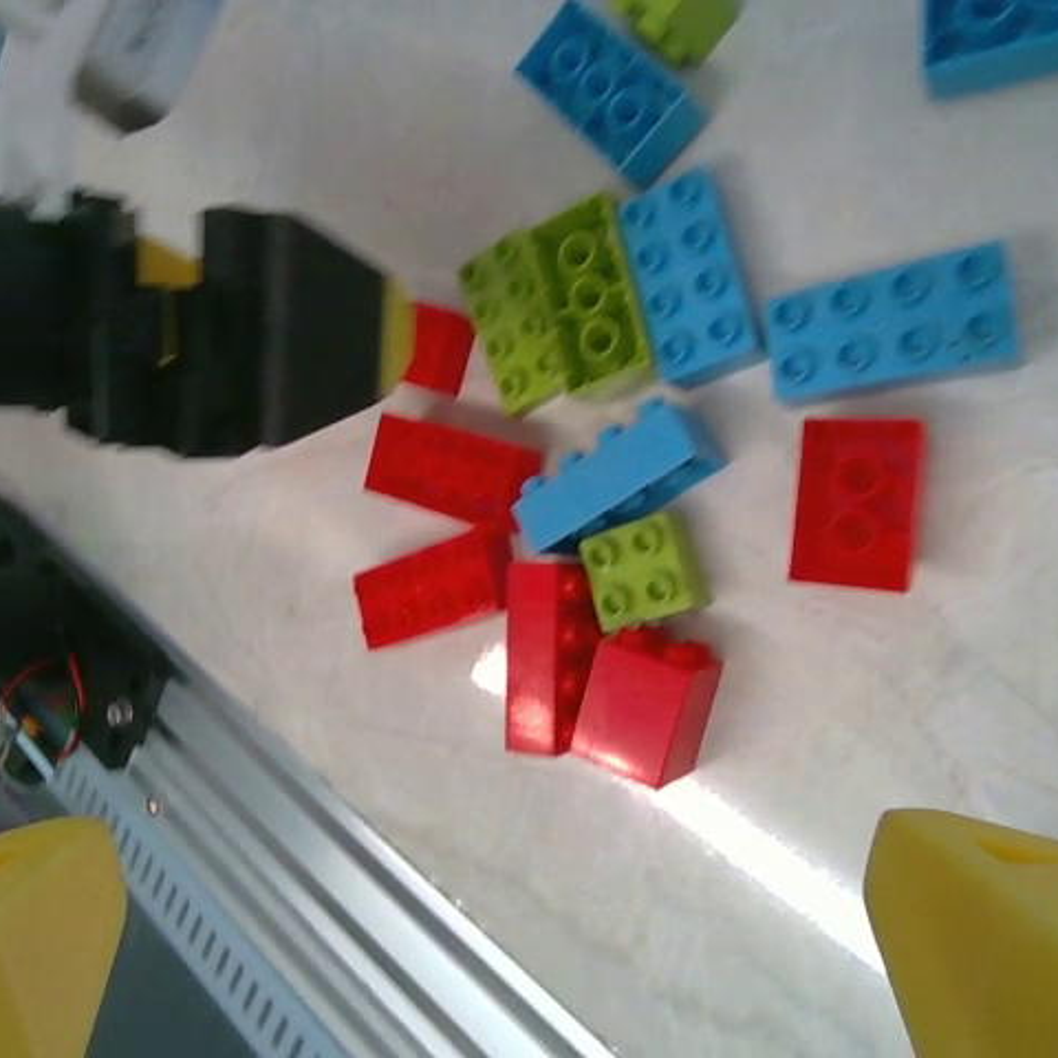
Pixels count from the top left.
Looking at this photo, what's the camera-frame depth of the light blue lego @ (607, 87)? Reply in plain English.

Roughly 296 mm from the viewpoint.

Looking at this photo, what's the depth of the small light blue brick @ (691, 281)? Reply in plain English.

Roughly 272 mm from the viewpoint.

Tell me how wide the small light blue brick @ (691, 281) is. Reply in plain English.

I'd put it at 32 mm.

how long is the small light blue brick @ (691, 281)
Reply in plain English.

My estimate is 64 mm.

